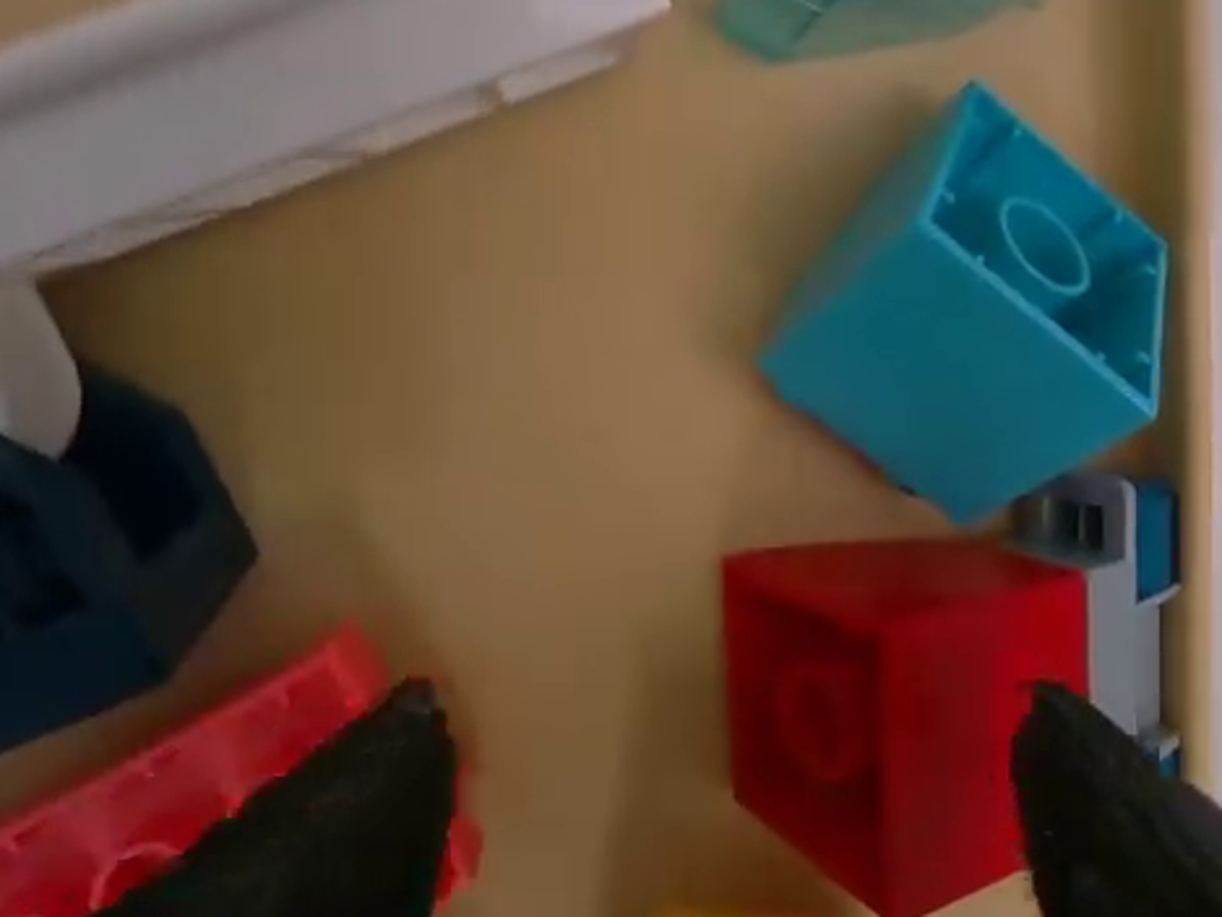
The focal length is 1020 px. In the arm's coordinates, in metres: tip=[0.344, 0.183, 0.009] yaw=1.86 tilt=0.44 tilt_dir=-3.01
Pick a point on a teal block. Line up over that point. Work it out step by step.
Teal block: at (975, 321)
Going straight down, the gripper lands at: (708, 635)
Gap right in the picture: about 0.025 m
Gap up in the picture: about 0.039 m
Picture right, in the arm's axes = (cos(yaw), sin(yaw)) = (cos(1.86), sin(1.86)) = (-0.285, 0.958)
Picture up, in the arm's axes = (-sin(yaw), cos(yaw)) = (-0.958, -0.285)
Move = gap right * picture right + gap up * picture up = 0.025 * (-0.285, 0.958) + 0.039 * (-0.958, -0.285) = (-0.044, 0.013) m
Target = tip + move = (0.344, 0.183) + (-0.044, 0.013) = (0.300, 0.196) m
Distance to move = sqrt((-0.044)^2 + 0.013^2) = 0.046 m
Lined up to begin with (within 0.02 m)? 0.046 >= 0.02, so no
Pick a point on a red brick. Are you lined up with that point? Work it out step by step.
Red brick: at (157, 832)
Going straight down, the gripper lands at: (708, 635)
Gap right in the picture: about -0.062 m
Gap up in the picture: about -0.017 m
Picture right, in the arm's axes = (cos(yaw), sin(yaw)) = (cos(1.86), sin(1.86)) = (-0.285, 0.958)
Picture up, in the arm's axes = (-sin(yaw), cos(yaw)) = (-0.958, -0.285)
Move = gap right * picture right + gap up * picture up = -0.062 * (-0.285, 0.958) + (-0.017) * (-0.958, -0.285) = (0.034, -0.055) m
Target = tip + move = (0.344, 0.183) + (0.034, -0.055) = (0.378, 0.128) m
Distance to move = sqrt(0.034^2 + (-0.055)^2) = 0.065 m
Lined up (within 0.02 m)? 0.065 >= 0.02, so no
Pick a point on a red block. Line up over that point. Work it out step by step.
Red block: at (923, 686)
Going straight down, the gripper lands at: (708, 635)
Gap right in the picture: about 0.020 m
Gap up in the picture: about 0.002 m
Picture right, in the arm's axes = (cos(yaw), sin(yaw)) = (cos(1.86), sin(1.86)) = (-0.285, 0.958)
Picture up, in the arm's axes = (-sin(yaw), cos(yaw)) = (-0.958, -0.285)
Move = gap right * picture right + gap up * picture up = 0.020 * (-0.285, 0.958) + 0.002 * (-0.958, -0.285) = (-0.008, 0.019) m
Target = tip + move = (0.344, 0.183) + (-0.008, 0.019) = (0.336, 0.202) m
Distance to move = sqrt((-0.008)^2 + 0.019^2) = 0.021 m
Lined up to begin with (within 0.02 m)? 0.021 >= 0.02, so no
